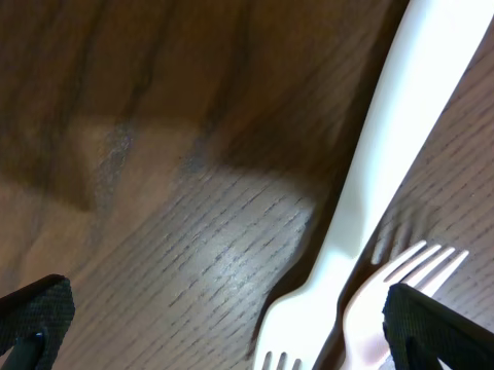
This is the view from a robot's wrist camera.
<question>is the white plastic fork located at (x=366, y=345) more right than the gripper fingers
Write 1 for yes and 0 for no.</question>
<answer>1</answer>
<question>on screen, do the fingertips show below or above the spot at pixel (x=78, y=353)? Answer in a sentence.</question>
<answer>In the photo, the fingertips are above the spot at pixel (x=78, y=353).</answer>
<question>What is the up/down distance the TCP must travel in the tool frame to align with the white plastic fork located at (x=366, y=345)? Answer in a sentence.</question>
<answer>In the eye-in-hand camera, the up/down gap between the gripper's aim and the white plastic fork located at (x=366, y=345) is 0.039 metres down.</answer>
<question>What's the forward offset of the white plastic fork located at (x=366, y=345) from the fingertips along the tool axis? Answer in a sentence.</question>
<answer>Only counting the approach direction, the white plastic fork located at (x=366, y=345) is forward of the fingertip plane by 0.019 metres.</answer>
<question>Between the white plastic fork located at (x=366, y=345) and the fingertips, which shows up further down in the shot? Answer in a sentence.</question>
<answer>The white plastic fork located at (x=366, y=345) is further down in the shot.</answer>
